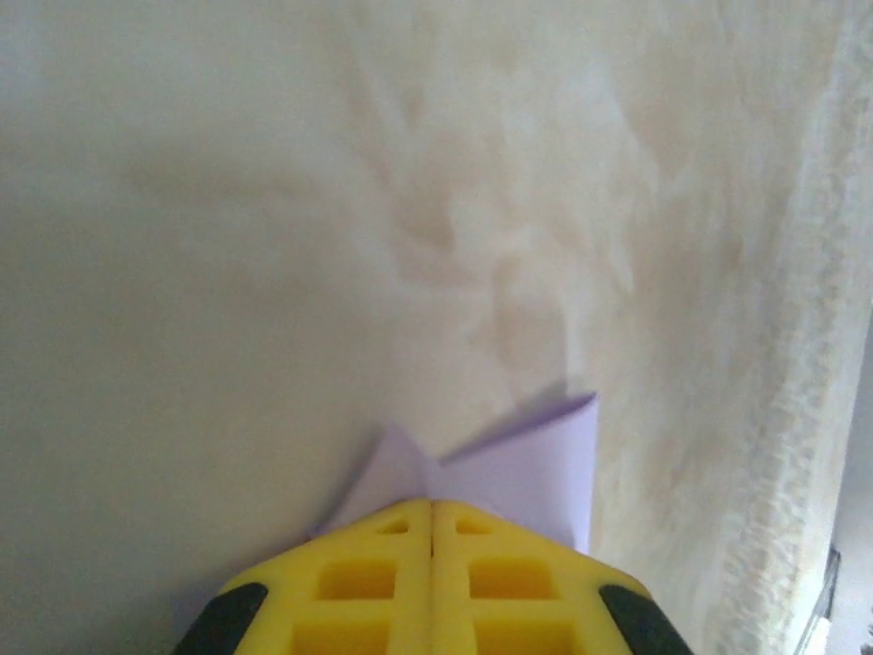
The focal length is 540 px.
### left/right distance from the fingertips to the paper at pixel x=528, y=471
2.1 centimeters to the right

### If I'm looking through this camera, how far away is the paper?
approx. 11.8 centimeters

